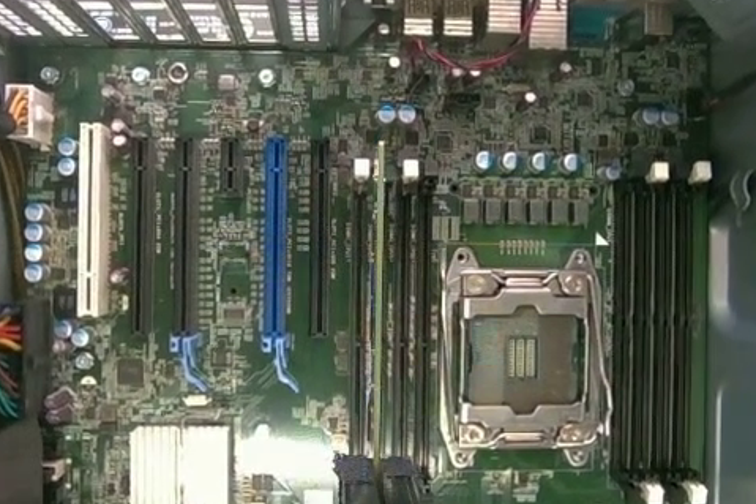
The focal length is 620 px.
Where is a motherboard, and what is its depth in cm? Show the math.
Pixel: (288, 184)
Edge pixels: (55, 312), (702, 304)
Apparent span = sqrt((702 - 55)^2 + (312 - 304)^2) = 647 px
Real span ≈ 30.3 cm
Depth = focal length * real span / apparent span = 620 * 30.3 / 647 = 29.0 cm
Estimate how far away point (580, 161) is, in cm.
28.8
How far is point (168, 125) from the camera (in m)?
0.29
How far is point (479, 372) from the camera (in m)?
0.29
